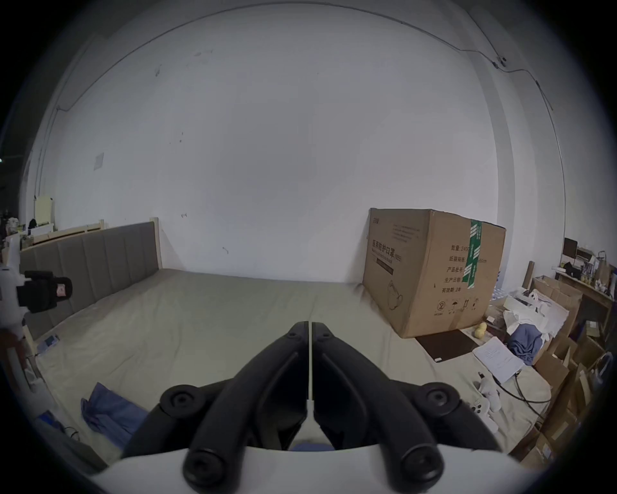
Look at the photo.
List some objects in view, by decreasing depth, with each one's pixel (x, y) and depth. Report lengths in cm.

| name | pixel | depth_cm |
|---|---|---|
| large cardboard box | [427, 271] | 54.7 |
| dark brown flat board | [444, 346] | 51.1 |

